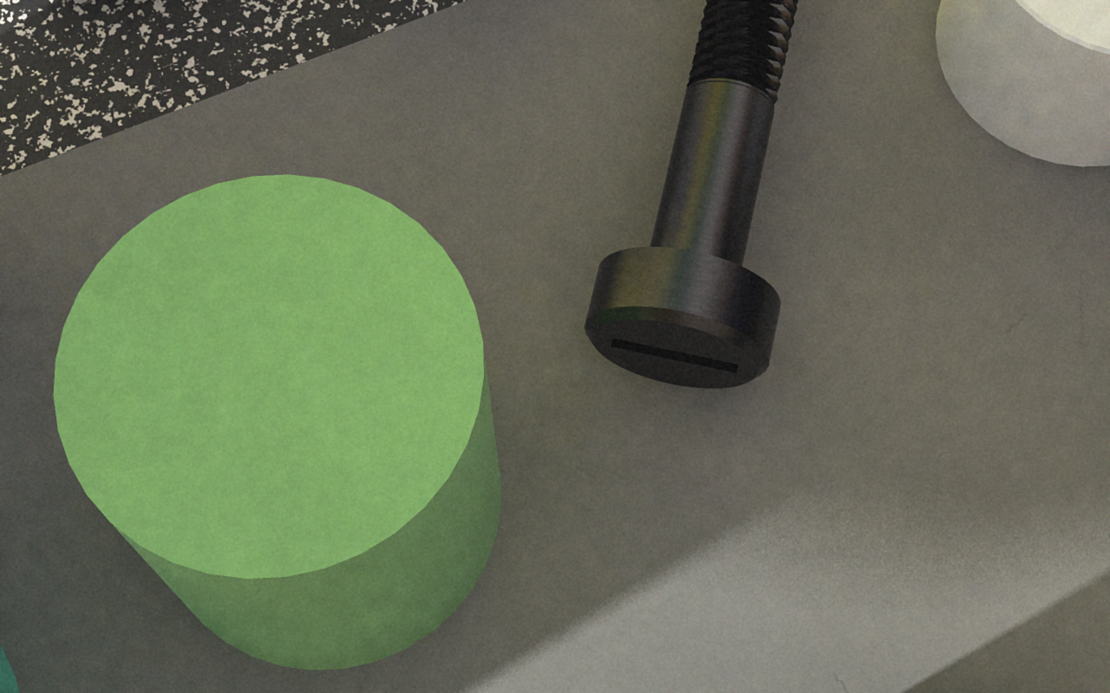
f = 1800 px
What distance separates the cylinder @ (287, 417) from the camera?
Approx. 9.3 in.
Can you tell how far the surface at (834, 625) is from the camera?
Approx. 11.4 in.
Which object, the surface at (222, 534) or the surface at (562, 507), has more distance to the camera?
The surface at (562, 507).
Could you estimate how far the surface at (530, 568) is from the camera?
Approx. 11.5 in.
